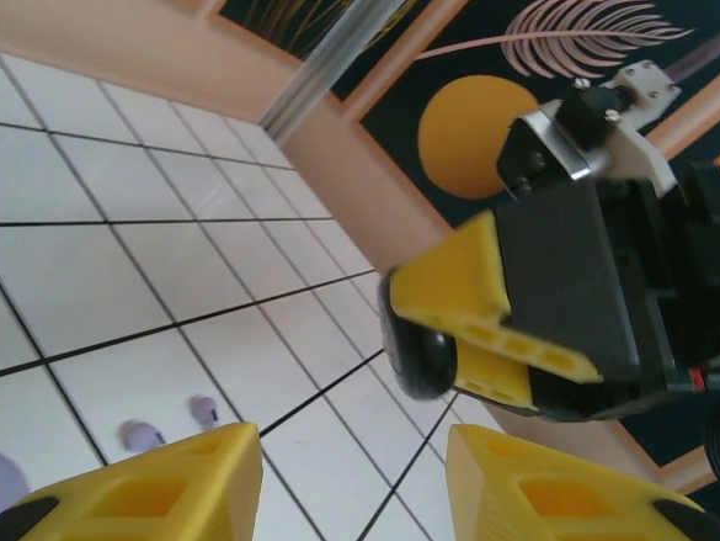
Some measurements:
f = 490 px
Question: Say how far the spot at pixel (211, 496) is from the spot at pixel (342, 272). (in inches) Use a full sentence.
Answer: The distance separating the spot at pixel (211, 496) and the spot at pixel (342, 272) is roughly 22.0 in.

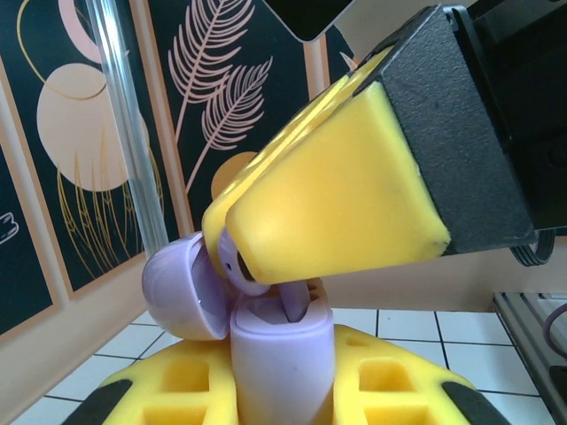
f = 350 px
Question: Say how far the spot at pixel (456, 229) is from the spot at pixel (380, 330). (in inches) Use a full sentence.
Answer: The distance separating the spot at pixel (456, 229) and the spot at pixel (380, 330) is roughly 23.0 in.

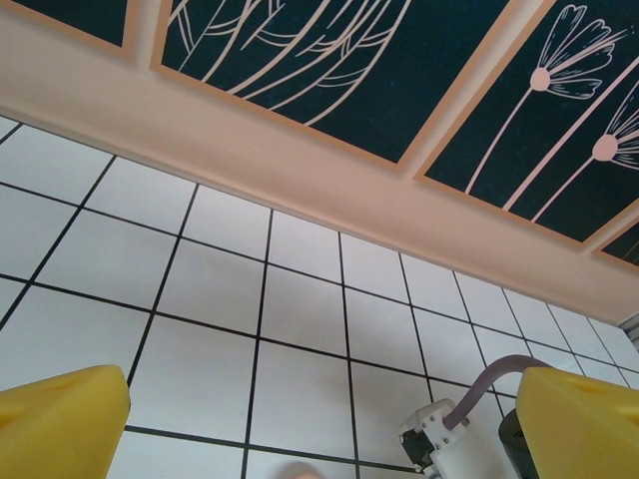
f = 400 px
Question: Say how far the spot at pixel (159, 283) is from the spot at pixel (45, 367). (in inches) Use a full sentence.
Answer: The distance separating the spot at pixel (159, 283) and the spot at pixel (45, 367) is roughly 4.5 in.

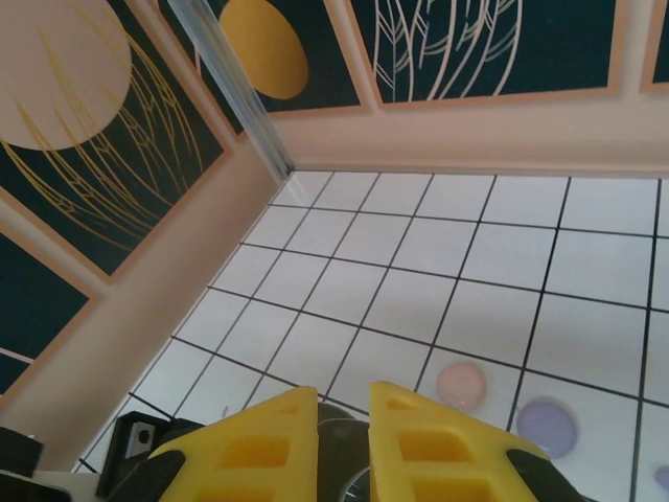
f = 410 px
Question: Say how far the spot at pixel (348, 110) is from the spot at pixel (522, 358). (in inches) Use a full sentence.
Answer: The distance separating the spot at pixel (348, 110) and the spot at pixel (522, 358) is roughly 19.1 in.

